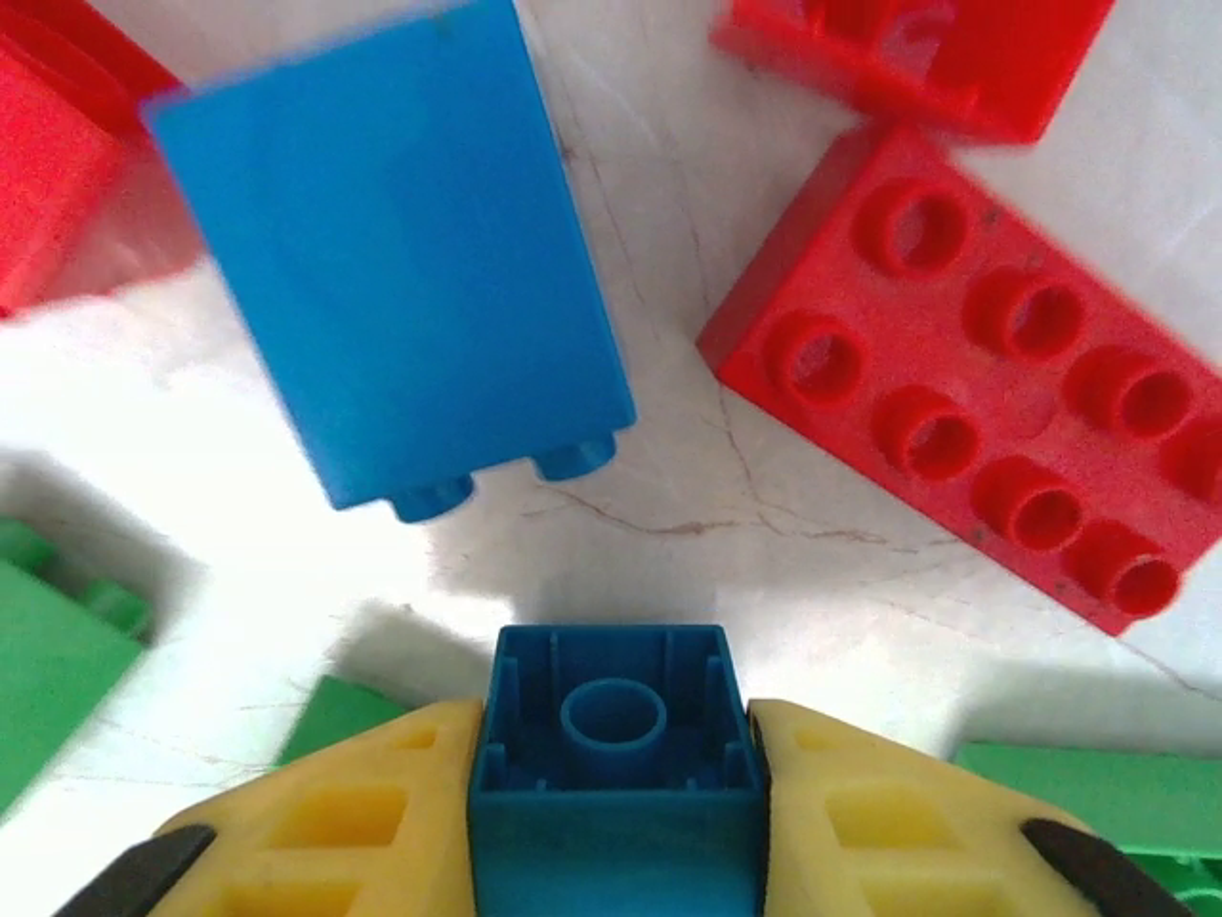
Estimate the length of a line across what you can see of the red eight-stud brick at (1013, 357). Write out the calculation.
Actual size ≈ 3.0 cm
Opposite edges: (912, 505), (1078, 264)
Apparent size = √((1078 - 912)² + (505 - 264)²) = 293 px
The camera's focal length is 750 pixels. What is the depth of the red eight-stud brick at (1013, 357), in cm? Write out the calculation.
Depth = focal length × actual size / apparent size = 750 × 3.0 / 293 = 7.7 cm
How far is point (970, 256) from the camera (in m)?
0.077
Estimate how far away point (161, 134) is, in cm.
6.1
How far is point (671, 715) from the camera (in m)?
0.102
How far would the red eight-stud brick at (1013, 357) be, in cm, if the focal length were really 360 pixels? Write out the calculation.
Depth = focal length × actual size / apparent size = 360 × 3.0 / 293 = 3.7 cm
